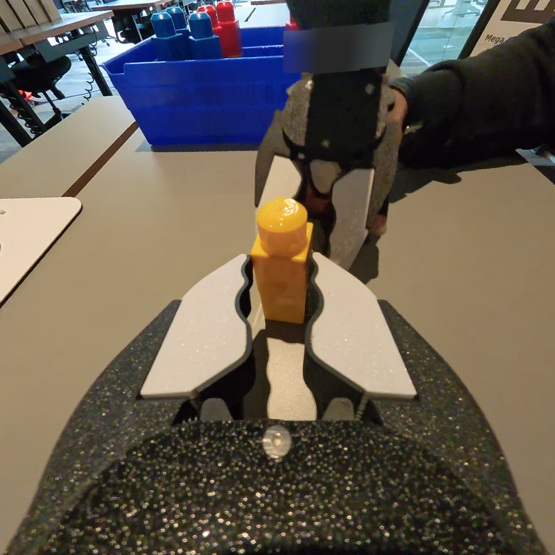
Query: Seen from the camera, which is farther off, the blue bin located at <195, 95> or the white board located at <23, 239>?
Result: The blue bin
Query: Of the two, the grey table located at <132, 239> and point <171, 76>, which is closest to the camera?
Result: The grey table located at <132, 239>
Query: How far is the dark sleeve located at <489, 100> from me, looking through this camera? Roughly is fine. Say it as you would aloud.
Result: Twenty-four centimetres
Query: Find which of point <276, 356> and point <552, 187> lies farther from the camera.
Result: Point <552, 187>
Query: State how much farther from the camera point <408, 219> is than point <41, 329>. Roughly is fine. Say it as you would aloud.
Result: Five centimetres
